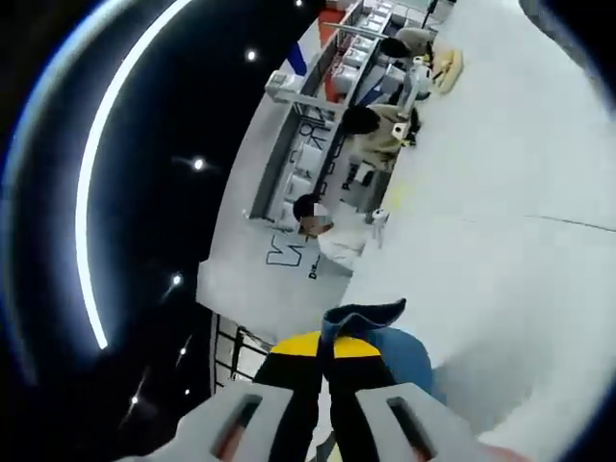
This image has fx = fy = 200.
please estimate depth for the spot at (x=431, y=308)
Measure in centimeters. About 27.7 centimeters from the camera.
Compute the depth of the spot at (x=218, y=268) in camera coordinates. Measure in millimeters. About 2822 millimeters from the camera.
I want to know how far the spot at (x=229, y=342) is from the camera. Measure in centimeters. 368.5 centimeters from the camera.
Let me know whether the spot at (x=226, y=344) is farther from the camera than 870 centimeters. No
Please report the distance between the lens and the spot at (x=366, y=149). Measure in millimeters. Roughly 1442 millimeters.
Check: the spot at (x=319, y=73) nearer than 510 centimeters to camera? Yes
